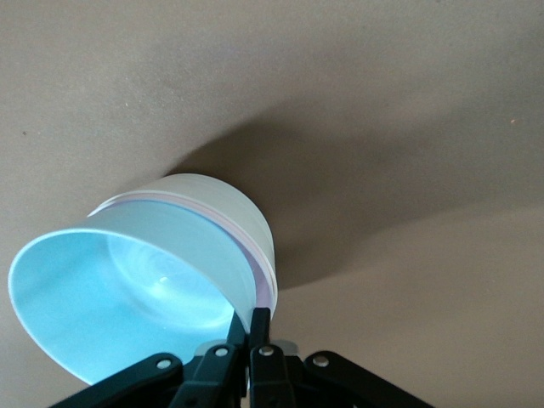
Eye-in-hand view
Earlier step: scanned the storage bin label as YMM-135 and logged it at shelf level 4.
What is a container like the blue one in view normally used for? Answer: Holding food or drink
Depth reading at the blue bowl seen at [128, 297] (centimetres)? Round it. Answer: approx. 20 cm
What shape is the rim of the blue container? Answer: Round
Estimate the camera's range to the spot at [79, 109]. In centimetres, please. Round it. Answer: approx. 20 cm
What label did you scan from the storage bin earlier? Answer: The storage bin label you scanned was YMM-135.
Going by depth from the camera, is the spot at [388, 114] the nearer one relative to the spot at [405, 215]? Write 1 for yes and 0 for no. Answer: 1
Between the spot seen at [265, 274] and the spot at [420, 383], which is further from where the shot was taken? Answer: the spot at [420, 383]
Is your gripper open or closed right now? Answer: Closed
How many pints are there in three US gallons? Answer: There are 24 US pints in three US gallons.
